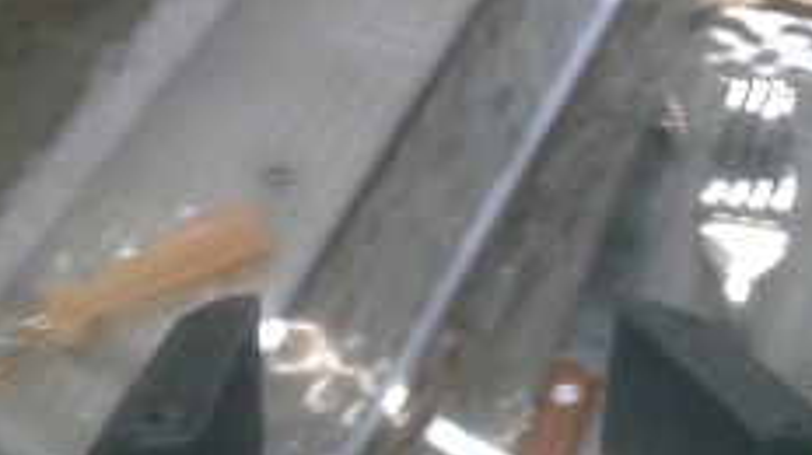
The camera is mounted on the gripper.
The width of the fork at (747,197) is 3 centimeters.
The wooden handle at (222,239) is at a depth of 26 centimeters.
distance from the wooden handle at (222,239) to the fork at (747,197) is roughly 17 centimeters
